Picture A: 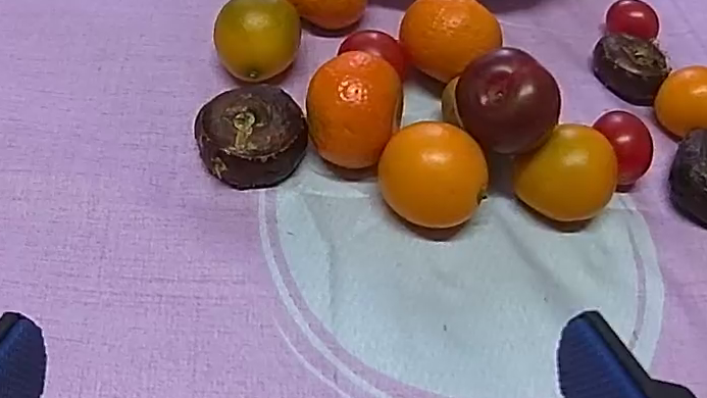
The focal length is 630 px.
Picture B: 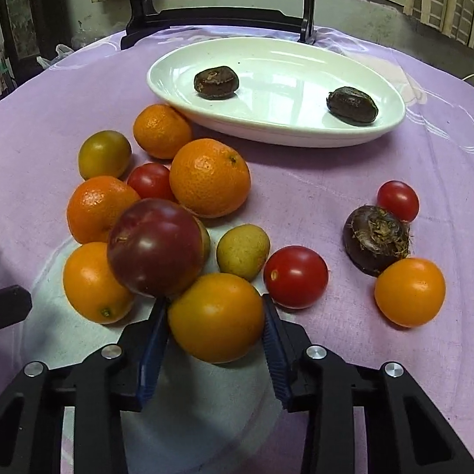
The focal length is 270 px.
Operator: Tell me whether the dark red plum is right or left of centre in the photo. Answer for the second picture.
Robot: left
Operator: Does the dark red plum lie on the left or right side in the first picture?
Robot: right
